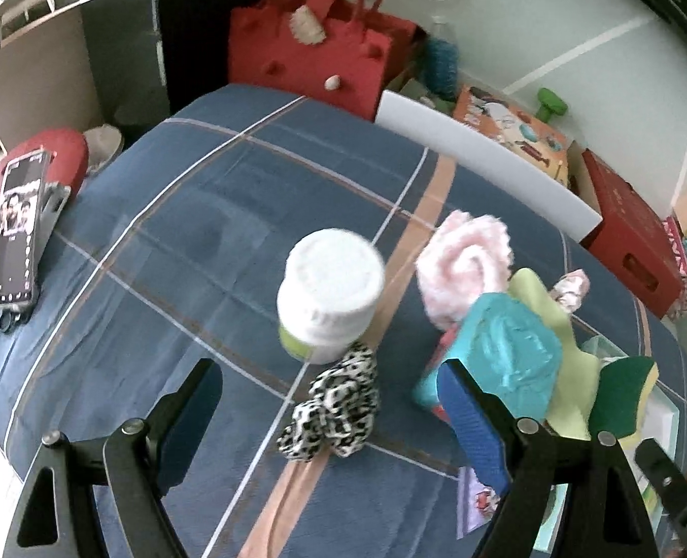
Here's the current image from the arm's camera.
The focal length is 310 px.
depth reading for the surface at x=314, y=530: 16.5 cm
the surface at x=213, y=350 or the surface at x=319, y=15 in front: The surface at x=213, y=350
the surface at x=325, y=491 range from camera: 18.2 cm
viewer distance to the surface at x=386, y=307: 26.4 cm
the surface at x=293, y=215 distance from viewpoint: 28.8 cm
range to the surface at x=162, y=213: 25.9 cm
